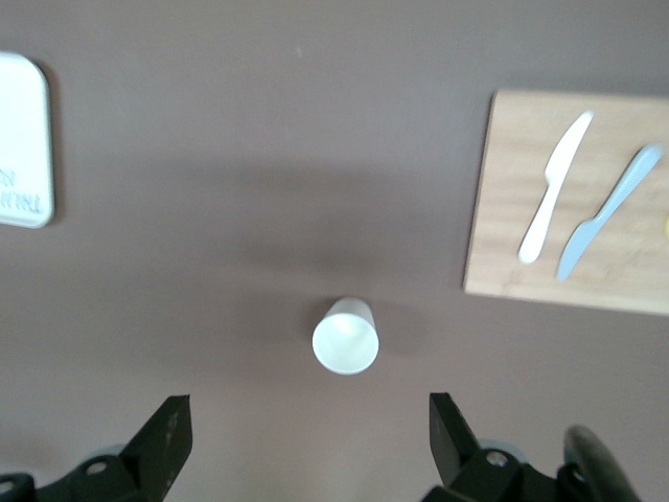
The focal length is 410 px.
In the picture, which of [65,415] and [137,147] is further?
[65,415]

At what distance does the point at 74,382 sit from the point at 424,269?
576mm

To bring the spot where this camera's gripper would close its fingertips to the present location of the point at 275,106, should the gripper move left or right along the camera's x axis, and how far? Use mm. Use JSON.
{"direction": "left", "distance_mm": 64}

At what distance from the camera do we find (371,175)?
0.499m

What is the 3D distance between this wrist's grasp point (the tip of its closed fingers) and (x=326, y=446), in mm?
501

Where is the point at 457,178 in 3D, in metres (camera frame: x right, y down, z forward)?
(0.145, -0.090, 0.487)

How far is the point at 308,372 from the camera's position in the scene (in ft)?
1.904

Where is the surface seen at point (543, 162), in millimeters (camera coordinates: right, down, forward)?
(238, -104, 465)

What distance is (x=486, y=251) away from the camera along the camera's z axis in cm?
49.8

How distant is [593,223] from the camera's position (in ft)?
1.552

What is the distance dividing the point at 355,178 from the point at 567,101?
25.1 centimetres

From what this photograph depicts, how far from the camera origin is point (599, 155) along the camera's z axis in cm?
45.5

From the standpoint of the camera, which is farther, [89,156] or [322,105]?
[89,156]

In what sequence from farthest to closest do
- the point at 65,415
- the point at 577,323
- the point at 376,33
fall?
the point at 65,415
the point at 577,323
the point at 376,33

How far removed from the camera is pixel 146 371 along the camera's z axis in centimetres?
61.6

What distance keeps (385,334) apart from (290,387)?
0.539 ft

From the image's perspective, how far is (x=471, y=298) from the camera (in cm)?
52.2

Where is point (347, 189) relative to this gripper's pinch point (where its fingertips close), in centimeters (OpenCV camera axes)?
(2.4, -13.8, 34.4)

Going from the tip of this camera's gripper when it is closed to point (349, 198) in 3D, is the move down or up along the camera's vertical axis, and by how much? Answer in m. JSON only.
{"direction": "up", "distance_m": 0.128}

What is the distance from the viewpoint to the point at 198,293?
57.1 centimetres

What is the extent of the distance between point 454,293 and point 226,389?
362 millimetres

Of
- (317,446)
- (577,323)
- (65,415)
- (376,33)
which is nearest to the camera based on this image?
(376,33)

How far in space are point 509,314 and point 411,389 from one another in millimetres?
170

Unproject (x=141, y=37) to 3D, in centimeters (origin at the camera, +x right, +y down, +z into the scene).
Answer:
(-24.0, -26.5, 49.2)

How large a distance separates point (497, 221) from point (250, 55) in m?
0.357

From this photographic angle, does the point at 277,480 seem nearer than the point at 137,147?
No

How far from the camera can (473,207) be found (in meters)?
0.493
